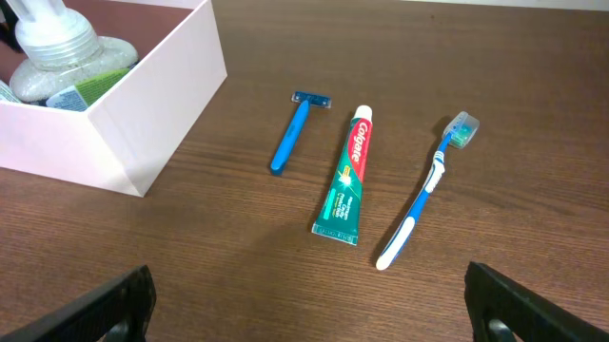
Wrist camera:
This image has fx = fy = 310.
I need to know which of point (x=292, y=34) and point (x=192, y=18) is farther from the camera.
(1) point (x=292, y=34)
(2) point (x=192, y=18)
1
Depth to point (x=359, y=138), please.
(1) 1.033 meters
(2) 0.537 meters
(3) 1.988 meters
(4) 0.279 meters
4
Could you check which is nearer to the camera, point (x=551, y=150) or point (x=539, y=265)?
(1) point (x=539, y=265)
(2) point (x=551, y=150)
1
